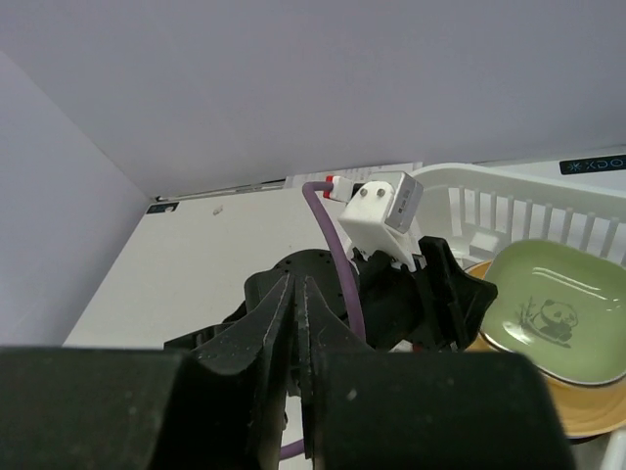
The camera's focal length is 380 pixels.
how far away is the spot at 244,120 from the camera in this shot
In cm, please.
82.1 cm.
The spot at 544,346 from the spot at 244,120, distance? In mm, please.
687 mm.
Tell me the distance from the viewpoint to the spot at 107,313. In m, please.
0.859 m.
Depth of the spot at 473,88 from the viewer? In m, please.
0.641 m.
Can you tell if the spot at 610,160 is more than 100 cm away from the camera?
No.
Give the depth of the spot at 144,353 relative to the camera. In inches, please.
1.5 in.
